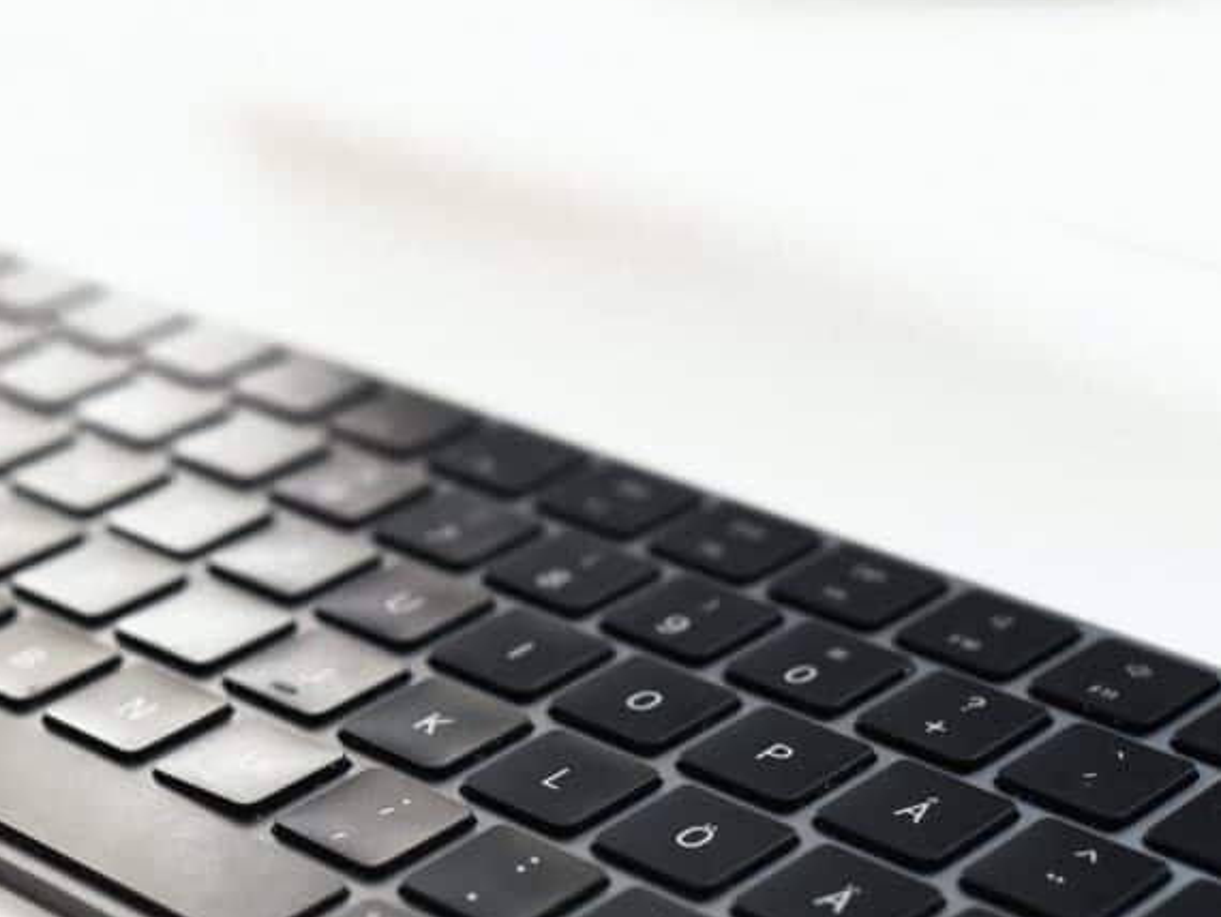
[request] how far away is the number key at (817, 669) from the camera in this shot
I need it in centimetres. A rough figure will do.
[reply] Close to 45 centimetres.
